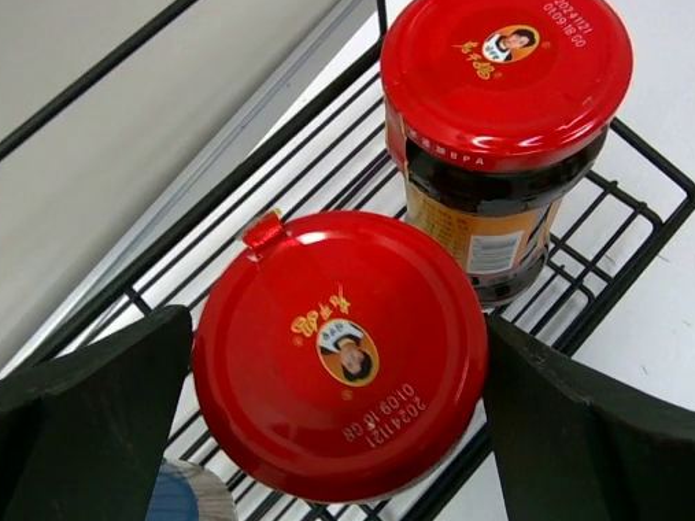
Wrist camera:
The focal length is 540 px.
fingertip-to-rack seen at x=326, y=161 distance (meters) = 0.328
remaining end effector advance to the jar seen at x=506, y=65 (meters) = 0.048
the jar seen at x=506, y=65 left or right of hand = right
distance, fingertips to the red lid seen at x=342, y=340 (meters) = 0.026
